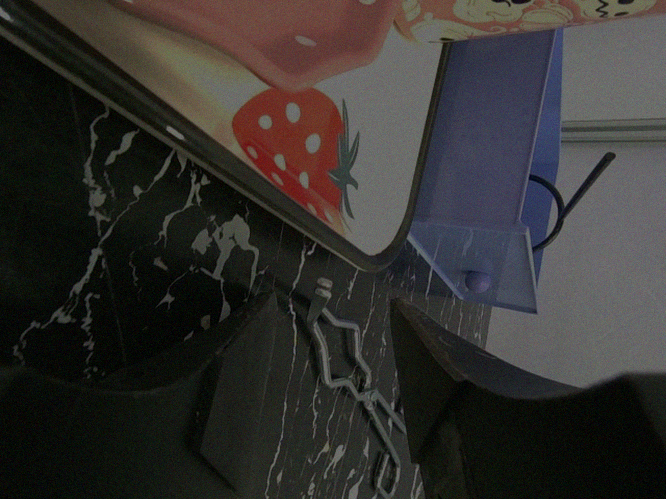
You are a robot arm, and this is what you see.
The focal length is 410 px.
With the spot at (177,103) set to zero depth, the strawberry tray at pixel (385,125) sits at 4.3 in.
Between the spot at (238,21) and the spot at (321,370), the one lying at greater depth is the spot at (321,370).
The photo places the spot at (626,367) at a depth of 23.1 in.
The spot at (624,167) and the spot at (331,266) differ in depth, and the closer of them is the spot at (331,266).
